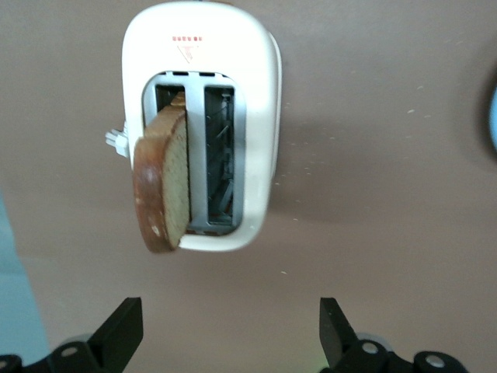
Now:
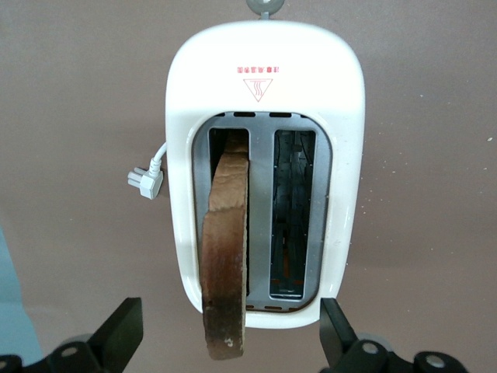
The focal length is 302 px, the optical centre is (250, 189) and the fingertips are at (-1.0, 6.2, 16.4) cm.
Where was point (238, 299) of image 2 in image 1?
[158, 193]
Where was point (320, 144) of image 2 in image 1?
[237, 97]
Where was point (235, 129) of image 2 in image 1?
[176, 86]
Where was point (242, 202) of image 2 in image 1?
[169, 133]
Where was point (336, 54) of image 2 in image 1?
[246, 27]
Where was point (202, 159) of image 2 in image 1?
[150, 109]
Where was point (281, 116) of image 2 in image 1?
[207, 76]
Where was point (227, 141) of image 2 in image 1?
[174, 98]
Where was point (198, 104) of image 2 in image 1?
[145, 65]
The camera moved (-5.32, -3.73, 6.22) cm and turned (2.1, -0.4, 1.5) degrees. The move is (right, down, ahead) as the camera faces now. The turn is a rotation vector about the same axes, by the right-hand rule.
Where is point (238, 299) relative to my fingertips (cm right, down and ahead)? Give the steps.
Match in image 1: (158, 193)
Lens distortion: small
Corrected for the turn = (158, 193) rotated by (-2.1, 0.4, -1.5) degrees = (160, 206)
Disparity in y = 206 − 299 = -93 px
Pixels from centre = 206 − 189 = 17 px
Depth = (focal length × move down − pixels from centre × move ahead) / disparity = (302 × (-3.73) − 17 × 6.22) / (-93) = (-1126.46 − 105.74) / (-93) = -1232.2 / (-93) = 13.2 cm
Right of the camera = (x − centre x) × depth / focal length = (238 − 250) × 13.2 / 302 = -0.5 cm
Down from the camera = (y − centre y) × depth / focal length = (299 − 189) × 13.2 / 302 = 4.8 cm
From the fingertips = (right, down, depth) − fingertips = (-0.5, 4.8, 13.2) − (-1.0, 6.2, 16.4) = (0.5, -1.4, -3.2) cm
Would the fingertips close on that exact spot? maybe
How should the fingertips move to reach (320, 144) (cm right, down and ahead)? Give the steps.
Match in image 1: (237, 97)
Lens distortion: small
Corrected for the turn = (237, 97) rotated by (-2.1, 0.4, -1.5) degrees = (237, 109)
Disparity in x = 237 − 320 = -83 px
Pixels from centre = 237 − 250 = -13 px
Depth = (focal length × move right − pixels from centre × move ahead) / disparity = (302 × (-5.32) − (-13) × 6.22) / (-83) = (-1606.64 − (-80.86)) / (-83) = -1525.78 / (-83) = 18.4 cm
Right of the camera = (x − centre x) × depth / focal length = (320 − 250) × 18.4 / 302 = 4.3 cm
Down from the camera = (y − centre y) × depth / focal length = (144 − 189) × 18.4 / 302 = -2.7 cm
From the fingertips = (right, down, depth) − fingertips = (4.3, -2.7, 18.4) − (-1.0, 6.2, 16.4) = (5.3, -8.9, 2.0) cm
Would the fingertips close on that exact spot? no
